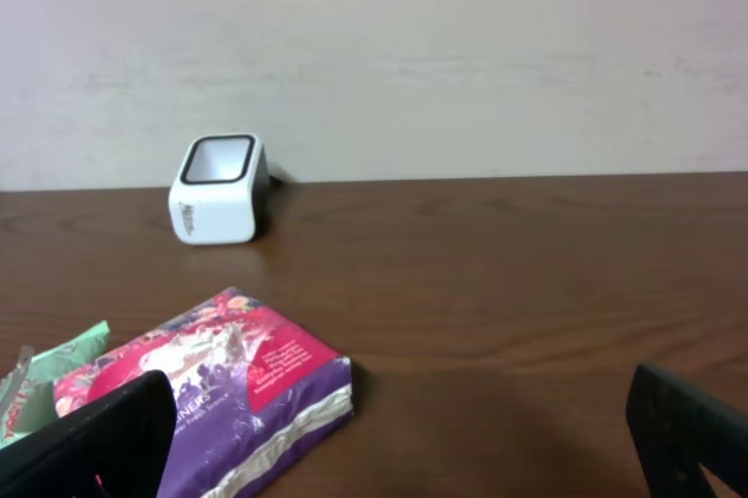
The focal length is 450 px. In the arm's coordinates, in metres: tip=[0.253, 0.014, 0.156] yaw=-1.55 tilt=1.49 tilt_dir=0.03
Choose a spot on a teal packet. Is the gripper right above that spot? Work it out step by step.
Teal packet: pixel (18, 412)
Spot straight below the gripper: below the picture
Offset right in the picture ≈ -0.217 m
Offset up in the picture ≈ 0.102 m
Picture right, in the arm's axes = (cos(yaw), sin(yaw)) = (cos(-1.55), sin(-1.55)) = (0.021, -1.000)
Picture up, in the arm's axes = (-sin(yaw), cos(yaw)) = (1.000, 0.021)
Move = offset right × picture right + offset up × picture up = -0.217 × (0.021, -1.000) + 0.102 × (1.000, 0.021) = (0.097, 0.219) m
New position = tip + move = (0.253, 0.014) + (0.097, 0.219) = (0.350, 0.233) m
Distance to move = √(0.097² + 0.219²) = 0.240 m
Lined up (within 0.02 m)? 0.240 ≥ 0.02, so no
